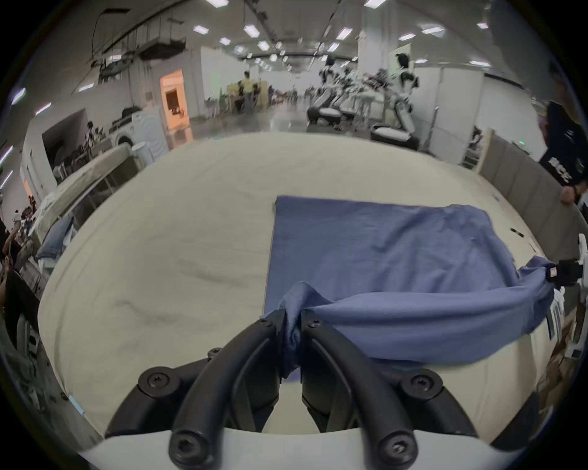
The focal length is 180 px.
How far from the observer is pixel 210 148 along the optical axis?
681 mm

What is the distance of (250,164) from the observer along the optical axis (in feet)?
1.70

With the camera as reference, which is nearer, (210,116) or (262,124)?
(262,124)

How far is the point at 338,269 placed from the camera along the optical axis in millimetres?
241

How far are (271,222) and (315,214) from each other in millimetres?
83

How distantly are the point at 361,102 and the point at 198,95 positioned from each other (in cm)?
565.8

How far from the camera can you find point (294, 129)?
9.737 ft

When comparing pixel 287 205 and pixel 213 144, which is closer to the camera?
pixel 287 205

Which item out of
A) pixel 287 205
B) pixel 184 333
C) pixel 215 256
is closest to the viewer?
pixel 184 333

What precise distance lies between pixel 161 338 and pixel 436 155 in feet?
12.30

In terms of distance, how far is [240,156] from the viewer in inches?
22.70

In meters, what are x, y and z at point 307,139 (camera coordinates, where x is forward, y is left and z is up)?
(0.738, -0.065, 0.440)

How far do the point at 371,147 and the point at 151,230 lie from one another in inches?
35.26

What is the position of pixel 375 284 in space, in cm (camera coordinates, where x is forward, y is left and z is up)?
(22.2, -11.3, -6.9)

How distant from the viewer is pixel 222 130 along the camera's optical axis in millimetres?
3263

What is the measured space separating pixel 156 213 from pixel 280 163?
37.9 cm

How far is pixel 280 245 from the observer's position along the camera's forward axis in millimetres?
273

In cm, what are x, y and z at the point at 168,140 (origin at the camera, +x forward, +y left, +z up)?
(314.8, 301.4, 228.6)

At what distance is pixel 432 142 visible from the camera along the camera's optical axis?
2.29 m

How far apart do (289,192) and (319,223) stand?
123 mm

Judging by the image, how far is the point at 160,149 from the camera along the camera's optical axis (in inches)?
71.94

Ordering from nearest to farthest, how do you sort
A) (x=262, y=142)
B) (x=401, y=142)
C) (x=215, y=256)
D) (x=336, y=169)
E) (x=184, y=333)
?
(x=184, y=333) < (x=215, y=256) < (x=336, y=169) < (x=262, y=142) < (x=401, y=142)
